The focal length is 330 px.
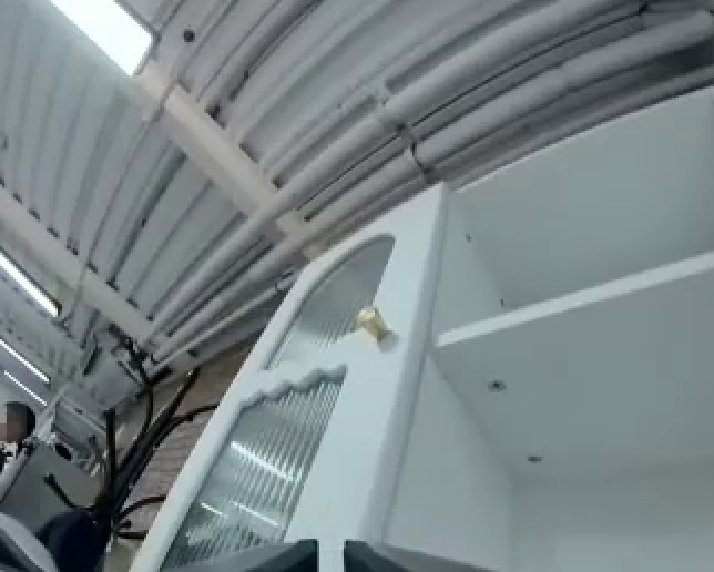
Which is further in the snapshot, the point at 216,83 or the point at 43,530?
the point at 216,83

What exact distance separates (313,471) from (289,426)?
0.318 feet

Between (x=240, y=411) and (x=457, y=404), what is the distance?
0.248 metres

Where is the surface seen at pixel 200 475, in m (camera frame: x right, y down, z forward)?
(-0.167, 0.196, 0.292)

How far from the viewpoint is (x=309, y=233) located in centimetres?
138.3

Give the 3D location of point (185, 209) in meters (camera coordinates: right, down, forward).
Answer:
(-1.054, -0.520, 1.989)

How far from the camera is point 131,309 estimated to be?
2718 mm

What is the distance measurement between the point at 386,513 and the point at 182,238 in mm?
2364

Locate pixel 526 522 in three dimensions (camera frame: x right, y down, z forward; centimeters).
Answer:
(19.0, 23.8, 28.0)

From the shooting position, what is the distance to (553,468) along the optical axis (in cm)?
29.3

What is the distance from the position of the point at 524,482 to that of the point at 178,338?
7.518 feet

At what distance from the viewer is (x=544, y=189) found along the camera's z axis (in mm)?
454

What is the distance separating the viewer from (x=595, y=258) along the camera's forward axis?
0.473 meters

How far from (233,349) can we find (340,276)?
5.452 feet

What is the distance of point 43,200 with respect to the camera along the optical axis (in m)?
2.194

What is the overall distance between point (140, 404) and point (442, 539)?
3507 millimetres

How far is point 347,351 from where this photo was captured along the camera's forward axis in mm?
285

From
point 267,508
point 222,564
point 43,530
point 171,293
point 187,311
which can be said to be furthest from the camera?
point 171,293

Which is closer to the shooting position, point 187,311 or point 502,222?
point 502,222

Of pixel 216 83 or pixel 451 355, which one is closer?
pixel 451 355

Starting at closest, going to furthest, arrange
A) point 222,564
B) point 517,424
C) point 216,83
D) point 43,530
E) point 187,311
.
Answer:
point 222,564, point 517,424, point 43,530, point 216,83, point 187,311

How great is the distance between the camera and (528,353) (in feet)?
0.749

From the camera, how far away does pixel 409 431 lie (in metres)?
0.194
